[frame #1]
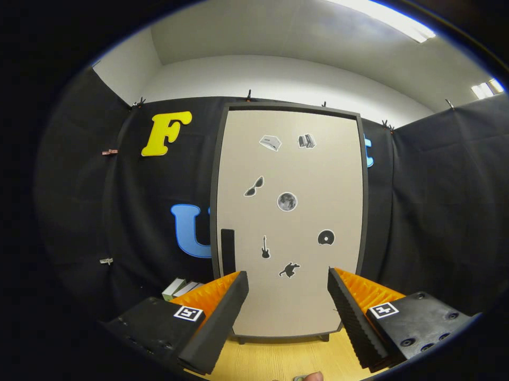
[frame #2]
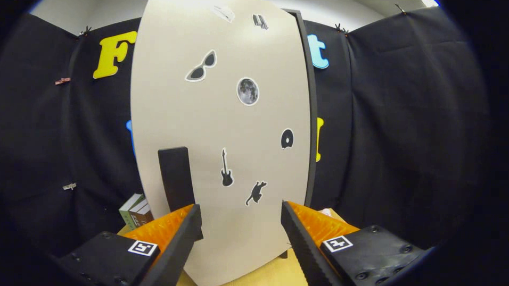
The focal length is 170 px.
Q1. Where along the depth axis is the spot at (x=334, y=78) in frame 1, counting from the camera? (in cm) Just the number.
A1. 120.0

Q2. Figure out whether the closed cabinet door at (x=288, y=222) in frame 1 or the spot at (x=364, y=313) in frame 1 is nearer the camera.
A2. spot at (x=364, y=313) in frame 1

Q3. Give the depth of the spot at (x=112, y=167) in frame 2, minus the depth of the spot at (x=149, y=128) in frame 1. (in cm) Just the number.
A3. -25.3

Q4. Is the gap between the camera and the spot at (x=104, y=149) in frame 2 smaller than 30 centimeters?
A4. no

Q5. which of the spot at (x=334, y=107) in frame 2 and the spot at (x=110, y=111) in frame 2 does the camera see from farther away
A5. spot at (x=334, y=107) in frame 2

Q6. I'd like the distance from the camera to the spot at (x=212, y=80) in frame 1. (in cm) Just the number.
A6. 111.4

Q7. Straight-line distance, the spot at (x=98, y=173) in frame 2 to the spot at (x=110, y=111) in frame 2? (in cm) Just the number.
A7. 37.8

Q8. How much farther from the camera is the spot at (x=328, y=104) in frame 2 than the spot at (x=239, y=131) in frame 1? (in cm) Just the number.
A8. 64.9

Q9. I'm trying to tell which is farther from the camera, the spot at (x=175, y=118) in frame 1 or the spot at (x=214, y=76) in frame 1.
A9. spot at (x=214, y=76) in frame 1

